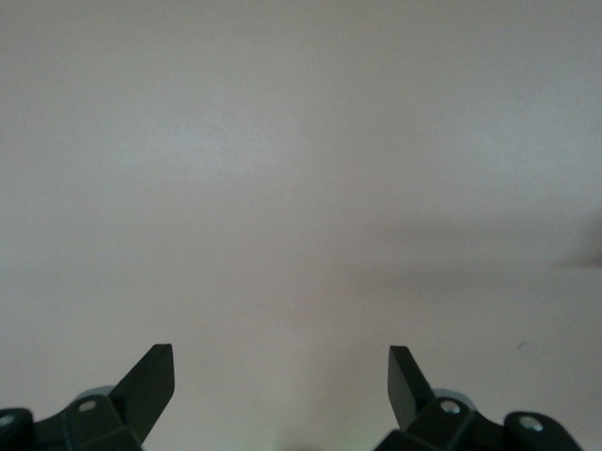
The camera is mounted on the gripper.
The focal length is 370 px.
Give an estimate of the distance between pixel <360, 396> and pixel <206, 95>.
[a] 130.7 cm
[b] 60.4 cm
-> b
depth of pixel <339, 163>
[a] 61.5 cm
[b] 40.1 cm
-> a
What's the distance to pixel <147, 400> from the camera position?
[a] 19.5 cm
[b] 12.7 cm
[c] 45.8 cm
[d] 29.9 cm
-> b
